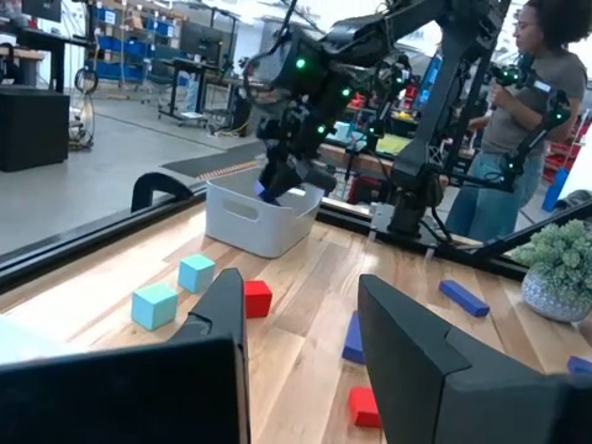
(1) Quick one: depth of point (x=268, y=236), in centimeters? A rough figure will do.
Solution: Roughly 55 cm.
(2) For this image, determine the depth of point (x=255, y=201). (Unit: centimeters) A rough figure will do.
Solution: Roughly 54 cm.
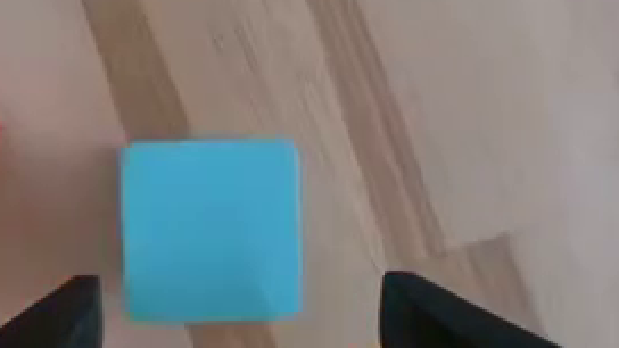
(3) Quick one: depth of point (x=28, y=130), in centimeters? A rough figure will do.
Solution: Roughly 14 cm.
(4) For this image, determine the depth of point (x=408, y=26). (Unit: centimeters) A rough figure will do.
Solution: Roughly 16 cm.
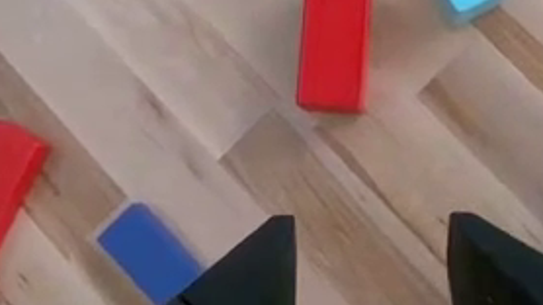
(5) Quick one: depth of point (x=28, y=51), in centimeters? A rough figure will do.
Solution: Roughly 33 cm.
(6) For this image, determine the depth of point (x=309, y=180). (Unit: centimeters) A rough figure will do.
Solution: Roughly 31 cm.
